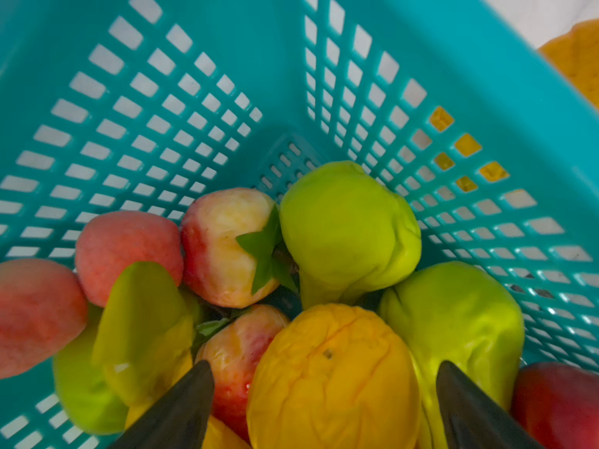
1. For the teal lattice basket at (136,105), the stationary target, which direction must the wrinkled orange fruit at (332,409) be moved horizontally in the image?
left
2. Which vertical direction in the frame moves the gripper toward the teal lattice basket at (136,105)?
up
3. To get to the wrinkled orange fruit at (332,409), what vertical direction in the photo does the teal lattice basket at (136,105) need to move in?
down
